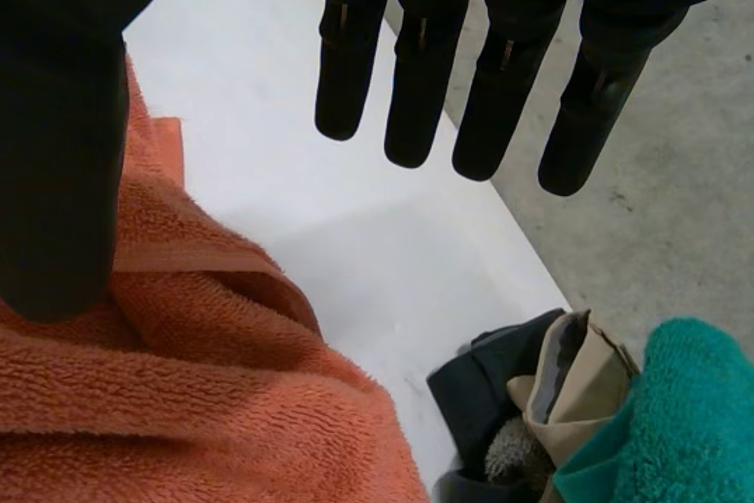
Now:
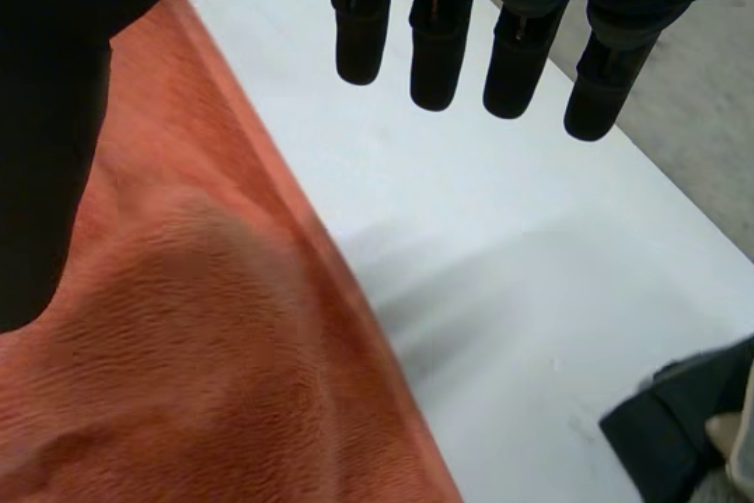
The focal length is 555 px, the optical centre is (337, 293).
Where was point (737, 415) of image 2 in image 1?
[532, 375]
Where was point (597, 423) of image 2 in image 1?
[425, 380]
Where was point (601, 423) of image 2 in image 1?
[429, 380]
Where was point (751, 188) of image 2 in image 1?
[547, 197]
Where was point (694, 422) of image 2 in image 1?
[500, 381]
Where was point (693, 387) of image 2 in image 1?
[500, 353]
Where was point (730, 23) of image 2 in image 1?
[549, 55]
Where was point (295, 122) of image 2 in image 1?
[173, 61]
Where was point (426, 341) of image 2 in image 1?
hidden
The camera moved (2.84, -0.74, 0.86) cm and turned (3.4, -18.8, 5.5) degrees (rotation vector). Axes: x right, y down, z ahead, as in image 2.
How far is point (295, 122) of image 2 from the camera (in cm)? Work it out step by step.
Match in image 1: (173, 61)
Lens distortion: small
Corrected for the turn = (173, 61) rotated by (-3.4, 18.8, -5.5) degrees = (343, 116)
Disparity in x = 343 - 295 = 48 px
Pixels from centre = 343 - 337 = 6 px
Depth = (focal length * move right - pixels from centre * move ahead) / disparity = (555 * 2.84 - 6 * 0.86) / 48 = (1576.2 - 5.16) / 48 = 1571.04 / 48 = 32.7 cm
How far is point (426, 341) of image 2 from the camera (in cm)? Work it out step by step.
Match in image 1: hidden, so can't triangulate
Estimated depth: about 28.8 cm
